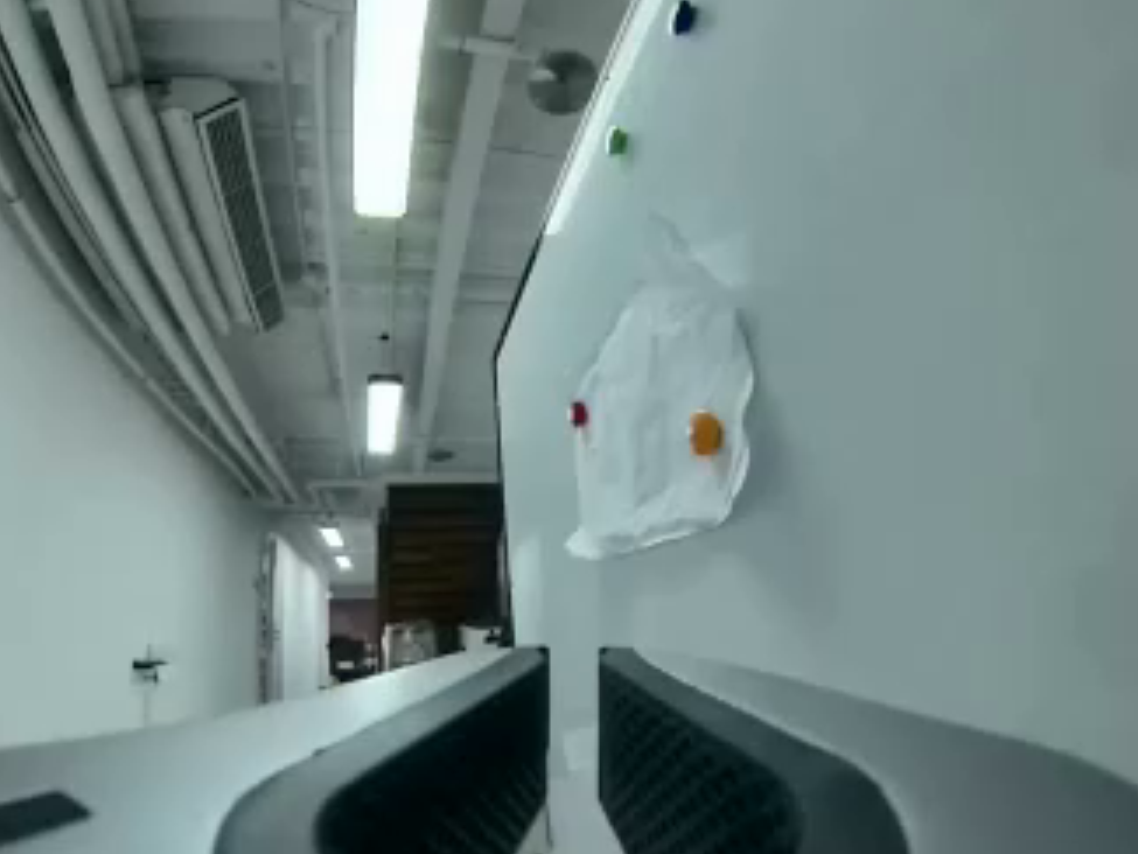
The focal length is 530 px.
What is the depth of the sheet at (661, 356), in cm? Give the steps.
Actual size ≈ 23.9 cm
Opposite edges: (661, 236), (661, 544)
Size in pixels = 544 - 236 = 308 px
Distance from the camera = focal length * actual size / size in pixels = 530 * 23.9 / 308 = 41.1 cm
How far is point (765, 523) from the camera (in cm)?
28.1
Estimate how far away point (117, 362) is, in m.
2.46
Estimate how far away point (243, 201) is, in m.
1.80
